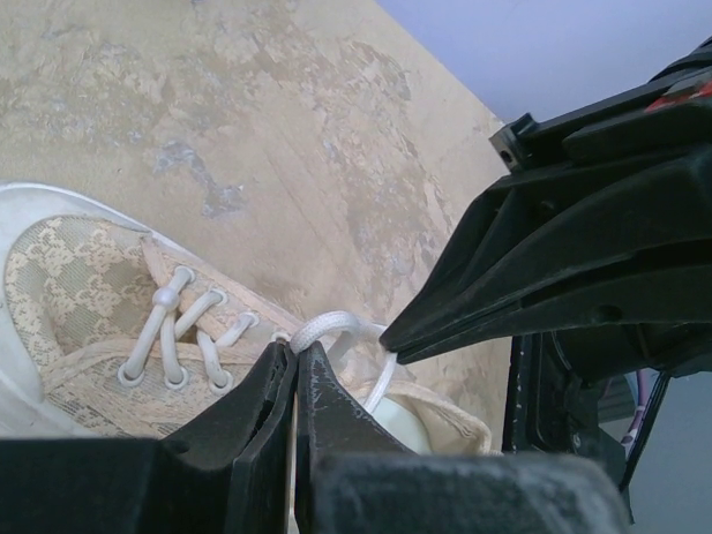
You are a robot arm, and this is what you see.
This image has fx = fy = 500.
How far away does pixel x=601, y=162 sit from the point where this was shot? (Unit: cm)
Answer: About 15.1 centimeters
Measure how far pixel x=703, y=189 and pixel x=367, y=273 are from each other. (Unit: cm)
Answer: About 22.9 centimeters
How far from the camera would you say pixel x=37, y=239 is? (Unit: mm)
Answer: About 169 millimeters
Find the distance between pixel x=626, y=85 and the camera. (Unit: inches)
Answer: About 21.7 inches
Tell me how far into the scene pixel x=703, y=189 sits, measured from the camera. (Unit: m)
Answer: About 0.124 meters
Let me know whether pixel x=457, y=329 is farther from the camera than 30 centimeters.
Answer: No
